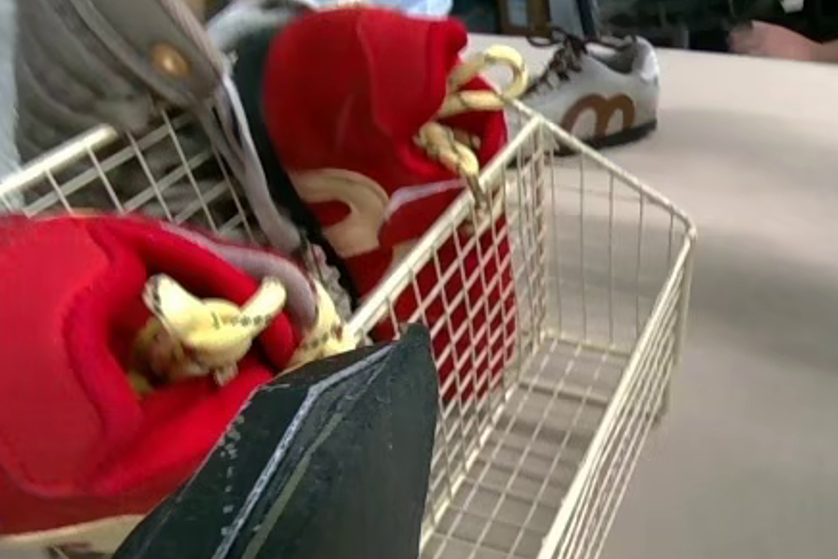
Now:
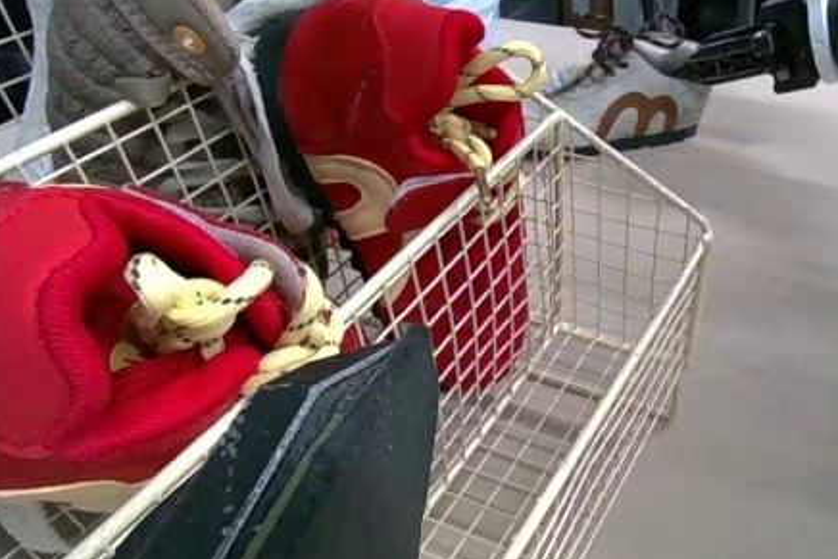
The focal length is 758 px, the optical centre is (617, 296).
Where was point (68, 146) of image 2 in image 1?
[50, 176]
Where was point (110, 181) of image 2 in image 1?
[97, 210]
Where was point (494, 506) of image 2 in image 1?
[499, 516]
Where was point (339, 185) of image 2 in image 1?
[327, 202]
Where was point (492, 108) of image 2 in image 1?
[475, 116]
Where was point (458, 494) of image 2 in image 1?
[462, 507]
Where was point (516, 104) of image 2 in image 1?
[498, 111]
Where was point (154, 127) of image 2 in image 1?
[136, 152]
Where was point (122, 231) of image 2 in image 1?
[136, 254]
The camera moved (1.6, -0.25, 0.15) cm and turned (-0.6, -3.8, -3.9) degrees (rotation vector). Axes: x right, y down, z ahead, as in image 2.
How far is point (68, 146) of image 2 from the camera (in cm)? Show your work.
Same point in image 1: (50, 176)
Lens distortion: too large to triangulate
Depth: about 18.9 cm
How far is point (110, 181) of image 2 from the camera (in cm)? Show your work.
Same point in image 1: (97, 210)
Lens distortion: too large to triangulate
Depth: about 20.8 cm
